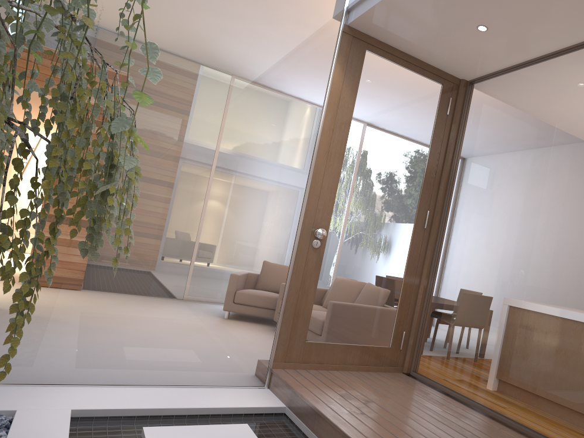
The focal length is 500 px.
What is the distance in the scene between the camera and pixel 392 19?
338 centimetres

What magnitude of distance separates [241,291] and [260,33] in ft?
5.50

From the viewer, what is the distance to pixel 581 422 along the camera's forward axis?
229 centimetres

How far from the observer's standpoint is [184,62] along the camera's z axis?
132 inches

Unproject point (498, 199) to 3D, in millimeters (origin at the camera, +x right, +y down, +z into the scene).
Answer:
(1435, -152, 3310)

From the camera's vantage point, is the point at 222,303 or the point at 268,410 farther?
the point at 222,303

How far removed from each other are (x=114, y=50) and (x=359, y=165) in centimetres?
162

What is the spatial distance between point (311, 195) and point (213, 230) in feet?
2.23

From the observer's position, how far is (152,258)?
3.30 m

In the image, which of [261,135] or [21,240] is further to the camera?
[261,135]

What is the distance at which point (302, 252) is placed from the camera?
358 cm

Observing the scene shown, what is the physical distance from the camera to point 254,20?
3.47m

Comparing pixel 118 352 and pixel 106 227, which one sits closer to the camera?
pixel 106 227

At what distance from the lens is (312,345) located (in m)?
3.62

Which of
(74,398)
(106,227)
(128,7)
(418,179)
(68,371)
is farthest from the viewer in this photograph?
(418,179)

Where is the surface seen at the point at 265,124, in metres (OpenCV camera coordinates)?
(-0.17, -0.62, 3.50)

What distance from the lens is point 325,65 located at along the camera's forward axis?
3.63 metres

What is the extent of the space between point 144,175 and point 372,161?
1507mm

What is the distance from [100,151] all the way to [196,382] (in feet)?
7.58

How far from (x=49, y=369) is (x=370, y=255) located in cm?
203

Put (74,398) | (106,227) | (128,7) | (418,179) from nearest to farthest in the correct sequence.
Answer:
(106,227), (128,7), (74,398), (418,179)

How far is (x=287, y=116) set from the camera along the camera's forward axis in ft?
11.6

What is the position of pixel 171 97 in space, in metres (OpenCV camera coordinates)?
(-0.69, -0.71, 3.32)
